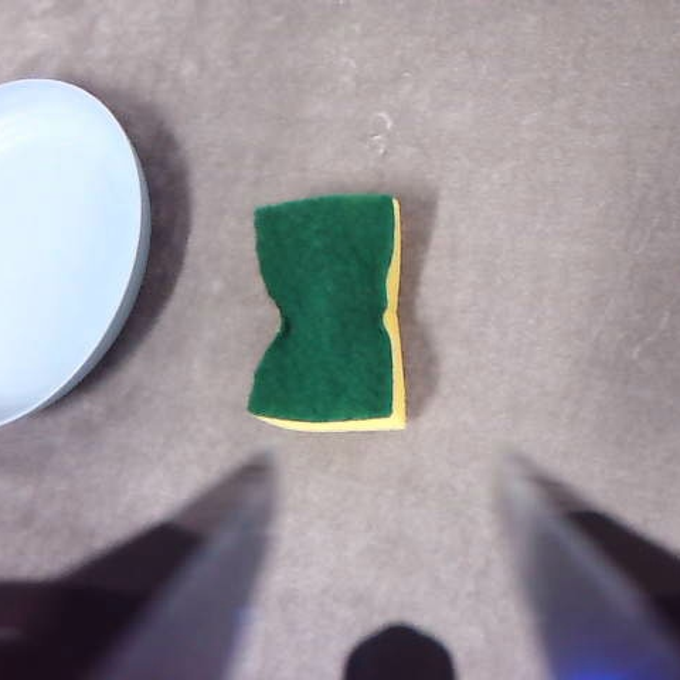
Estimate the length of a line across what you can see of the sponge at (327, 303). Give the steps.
Actual size: about 10.2 cm
Edge pixels: (327, 196), (327, 431)
Size in pixels = 431 - 196 = 235 px
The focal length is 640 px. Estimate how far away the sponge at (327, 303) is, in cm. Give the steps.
Distance from the camera = focal length * actual size / size in pixels = 640 * 10.2 / 235 = 27.8 cm
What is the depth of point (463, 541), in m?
0.271
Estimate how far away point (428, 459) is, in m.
0.283
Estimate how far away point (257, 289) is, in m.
0.326
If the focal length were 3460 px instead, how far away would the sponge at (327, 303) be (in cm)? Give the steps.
Distance from the camera = focal length * actual size / size in pixels = 3460 * 10.2 / 235 = 150.2 cm
